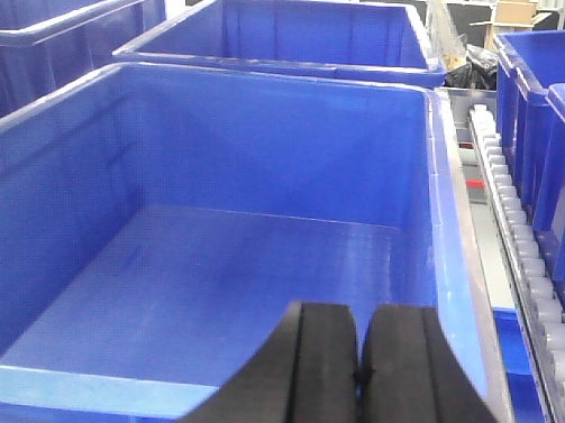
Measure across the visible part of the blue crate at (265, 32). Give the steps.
True span ≈ 34.4 cm
Opposite edges: (163, 24), (430, 47)
Apparent span = √((430 - 163)² + (47 - 24)²) = 268 px
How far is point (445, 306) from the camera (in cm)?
24.9
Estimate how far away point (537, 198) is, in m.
0.660
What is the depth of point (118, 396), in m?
0.190
